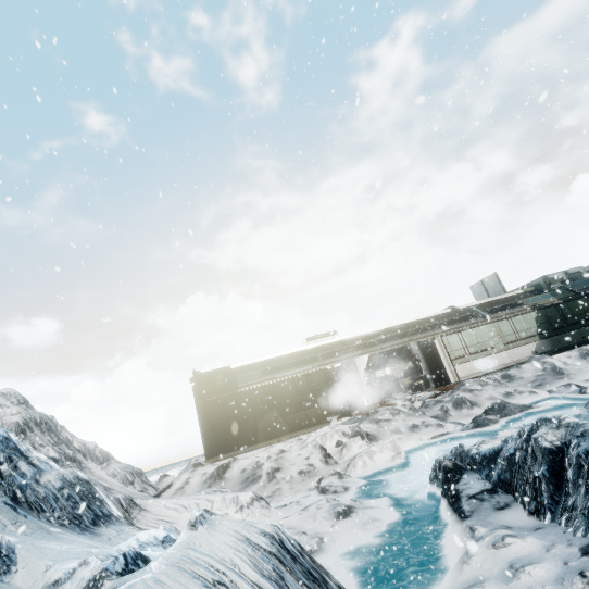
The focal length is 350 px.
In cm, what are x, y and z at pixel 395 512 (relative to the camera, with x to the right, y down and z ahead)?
(205, 449, 730)

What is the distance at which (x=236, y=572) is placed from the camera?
12.7 feet

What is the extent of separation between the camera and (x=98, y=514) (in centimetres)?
684

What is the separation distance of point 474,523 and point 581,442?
6.61 ft

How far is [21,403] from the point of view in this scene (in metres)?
11.7

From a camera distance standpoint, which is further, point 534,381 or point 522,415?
point 534,381

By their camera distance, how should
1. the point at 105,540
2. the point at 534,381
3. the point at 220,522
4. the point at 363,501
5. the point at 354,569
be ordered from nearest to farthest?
the point at 220,522 < the point at 354,569 < the point at 105,540 < the point at 363,501 < the point at 534,381

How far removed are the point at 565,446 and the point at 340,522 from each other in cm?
429

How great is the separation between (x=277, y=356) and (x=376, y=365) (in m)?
10.3

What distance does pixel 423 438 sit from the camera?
508 inches

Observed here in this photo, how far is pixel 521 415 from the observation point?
12.7m

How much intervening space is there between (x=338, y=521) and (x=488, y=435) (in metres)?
7.00

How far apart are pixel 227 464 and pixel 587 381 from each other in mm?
15011

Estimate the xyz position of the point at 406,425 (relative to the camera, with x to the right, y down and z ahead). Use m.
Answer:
(4.36, 5.14, 13.86)

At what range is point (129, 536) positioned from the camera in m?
6.38

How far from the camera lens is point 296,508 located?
9.04 metres

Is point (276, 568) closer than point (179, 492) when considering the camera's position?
Yes

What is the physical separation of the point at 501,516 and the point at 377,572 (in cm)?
215

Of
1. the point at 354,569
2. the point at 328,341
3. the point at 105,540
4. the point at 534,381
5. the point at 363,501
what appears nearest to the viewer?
the point at 354,569

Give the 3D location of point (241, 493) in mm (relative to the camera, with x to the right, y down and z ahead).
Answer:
(-1484, 5547, 9662)

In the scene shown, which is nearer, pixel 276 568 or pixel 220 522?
pixel 276 568

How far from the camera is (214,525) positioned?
4.41 metres

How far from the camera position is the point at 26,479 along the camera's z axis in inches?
274
